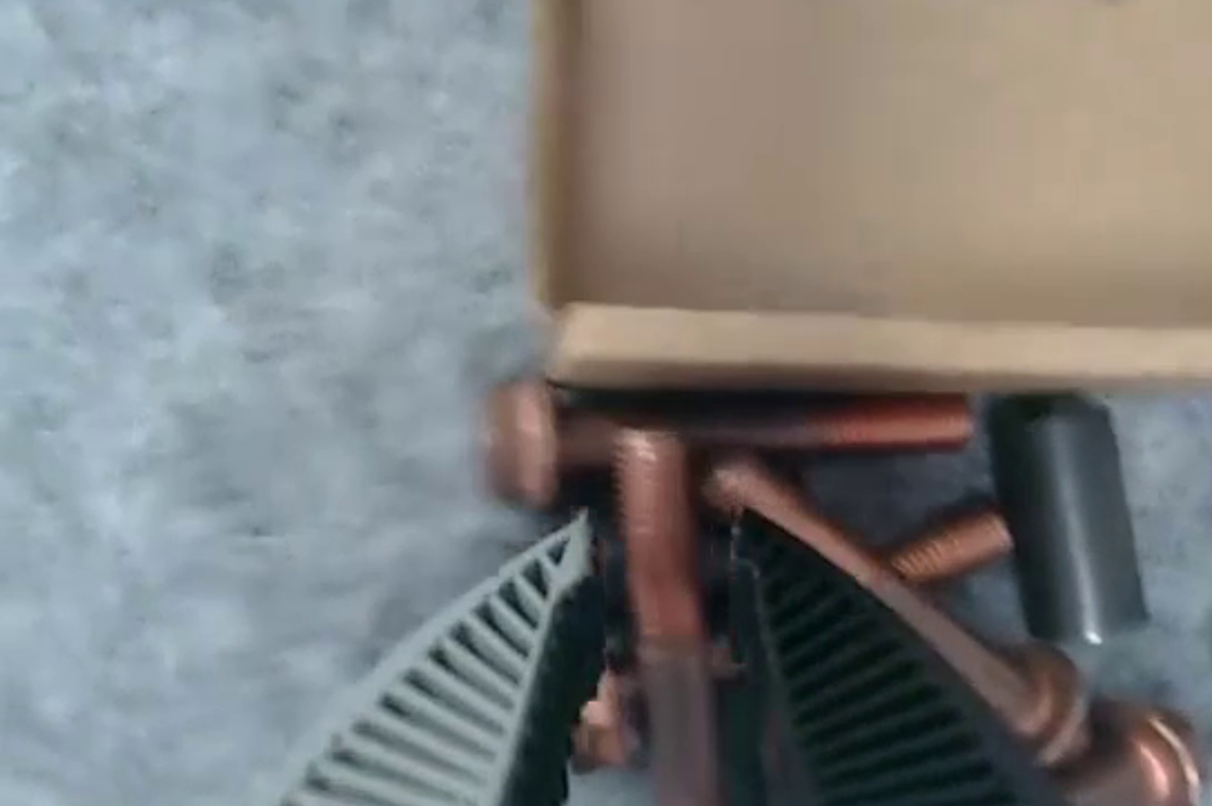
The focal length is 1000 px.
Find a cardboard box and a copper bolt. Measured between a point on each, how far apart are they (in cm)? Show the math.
Cardboard box: pixel (887, 143), depth ≈ 15.1 cm
Copper bolt: pixel (968, 544), depth ≈ 14.2 cm
Difference in the image plane ≈ 6.0 cm
Depth difference = 15.1 - 14.2 = 0.9 cm
Total distance = √(difference in the image plane² + depth difference²) = √(6.0² + 0.9²) = 6.1 cm
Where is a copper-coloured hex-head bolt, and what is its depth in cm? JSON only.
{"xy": [1141, 778], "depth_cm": 13.7}
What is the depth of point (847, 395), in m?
0.139
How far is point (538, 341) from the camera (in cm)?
13.6
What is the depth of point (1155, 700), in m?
0.146
